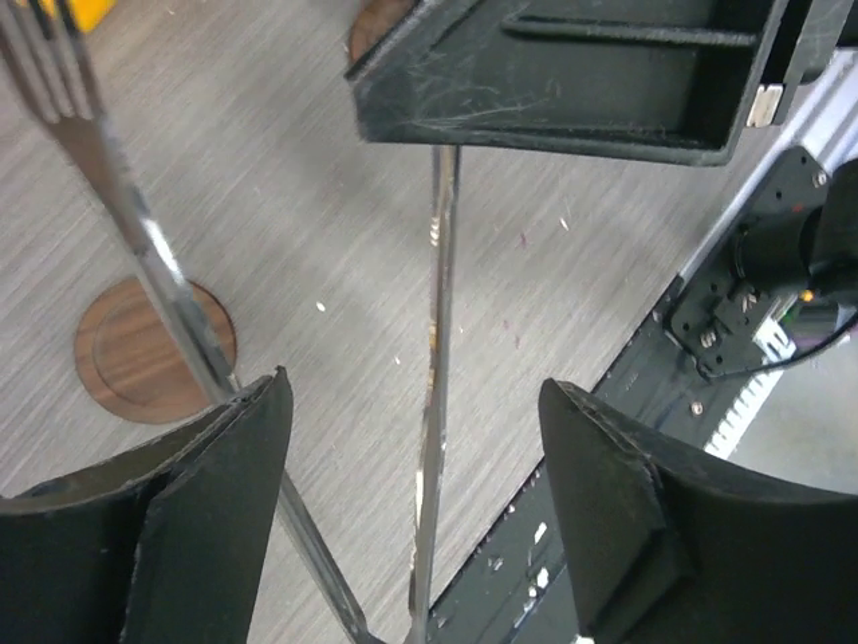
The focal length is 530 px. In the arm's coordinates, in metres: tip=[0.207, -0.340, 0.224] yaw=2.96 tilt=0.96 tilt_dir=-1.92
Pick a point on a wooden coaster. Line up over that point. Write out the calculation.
Wooden coaster: pixel (132, 369)
Going straight down, the gripper lands at: (349, 371)
Gap right in the image ~ -0.130 m
Gap up in the image ~ 0.003 m
Image right, in the arm's axes = (cos(yaw), sin(yaw)) = (cos(2.96), sin(2.96)) = (-0.984, 0.181)
Image up, in the arm's axes = (-sin(yaw), cos(yaw)) = (-0.181, -0.984)
Move = gap right * image right + gap up * image up = -0.130 * (-0.984, 0.181) + 0.003 * (-0.181, -0.984) = (0.127, -0.026) m
Goal = tip + move = (0.207, -0.340) + (0.127, -0.026) = (0.334, -0.366) m
Distance to move = sqrt(0.127**2 + (-0.026)**2) = 0.130 m
Lined up before the move (within 0.02 m)? 0.130 >= 0.02, so no
